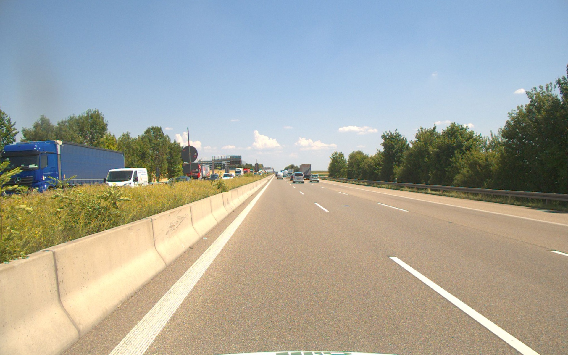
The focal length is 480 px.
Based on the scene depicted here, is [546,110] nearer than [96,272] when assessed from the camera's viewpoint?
No

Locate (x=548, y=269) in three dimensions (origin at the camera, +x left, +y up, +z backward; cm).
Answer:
(-436, -151, -802)

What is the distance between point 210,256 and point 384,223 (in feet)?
25.8

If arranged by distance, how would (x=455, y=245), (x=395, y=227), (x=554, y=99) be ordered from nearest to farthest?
1. (x=455, y=245)
2. (x=395, y=227)
3. (x=554, y=99)

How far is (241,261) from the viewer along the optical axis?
27.8 feet

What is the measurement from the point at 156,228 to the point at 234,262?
1464mm

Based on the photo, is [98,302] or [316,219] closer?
[98,302]

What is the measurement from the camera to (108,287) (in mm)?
5463

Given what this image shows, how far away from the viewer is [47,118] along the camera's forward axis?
52.1 meters

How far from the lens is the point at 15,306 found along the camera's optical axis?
3.68 m

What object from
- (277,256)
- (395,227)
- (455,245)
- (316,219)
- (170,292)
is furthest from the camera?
(316,219)

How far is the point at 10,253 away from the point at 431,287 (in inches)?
202

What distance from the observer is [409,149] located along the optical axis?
60.7 m

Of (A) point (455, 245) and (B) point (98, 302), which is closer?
(B) point (98, 302)

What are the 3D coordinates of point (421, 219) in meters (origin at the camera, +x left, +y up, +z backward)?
(-4.69, -1.53, -16.90)

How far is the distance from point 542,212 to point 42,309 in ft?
69.9

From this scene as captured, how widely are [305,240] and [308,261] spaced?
300cm

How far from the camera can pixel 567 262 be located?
8.63 meters

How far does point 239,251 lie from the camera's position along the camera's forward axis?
9.60 metres

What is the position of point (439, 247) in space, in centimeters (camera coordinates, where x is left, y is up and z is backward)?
(-326, -151, -1033)

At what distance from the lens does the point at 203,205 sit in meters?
13.1

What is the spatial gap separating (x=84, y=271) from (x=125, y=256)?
4.41 ft

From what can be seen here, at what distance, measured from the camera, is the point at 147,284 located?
6600mm
